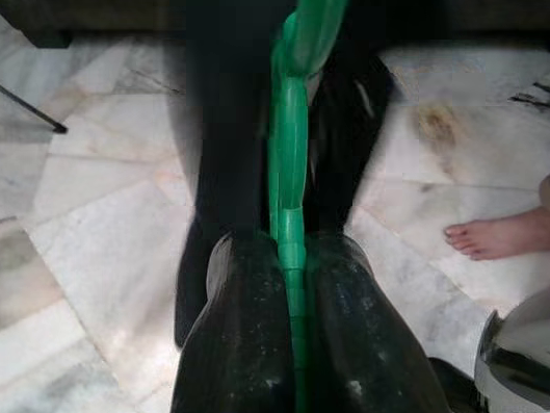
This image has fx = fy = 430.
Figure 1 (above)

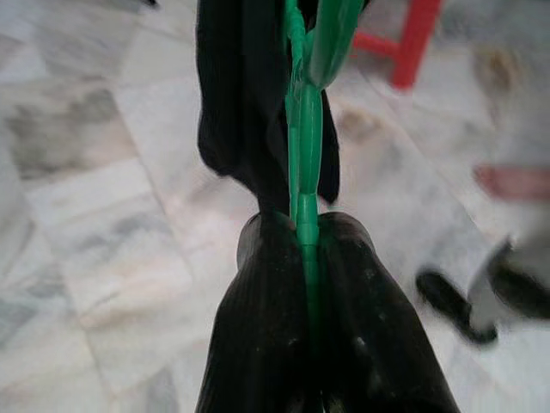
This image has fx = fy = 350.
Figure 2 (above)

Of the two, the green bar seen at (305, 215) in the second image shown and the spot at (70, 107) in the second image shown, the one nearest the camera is the green bar seen at (305, 215) in the second image shown.
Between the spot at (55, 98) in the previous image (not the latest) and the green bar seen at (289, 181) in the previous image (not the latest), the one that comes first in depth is the green bar seen at (289, 181) in the previous image (not the latest).
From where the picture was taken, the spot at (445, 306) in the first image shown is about 868 mm away.
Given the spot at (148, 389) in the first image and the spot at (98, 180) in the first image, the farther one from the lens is the spot at (98, 180) in the first image.
